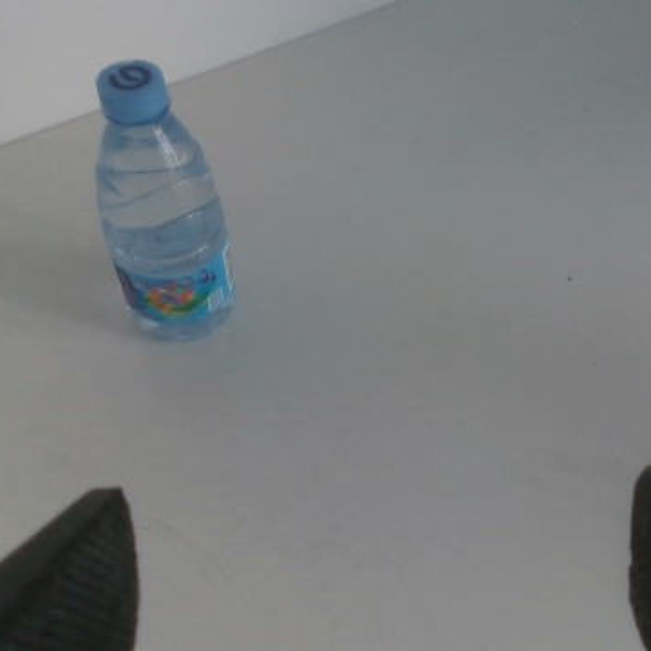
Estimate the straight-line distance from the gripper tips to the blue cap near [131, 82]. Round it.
32 centimeters
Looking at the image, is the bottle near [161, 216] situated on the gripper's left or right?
left
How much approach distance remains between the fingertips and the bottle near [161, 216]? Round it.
30 centimeters
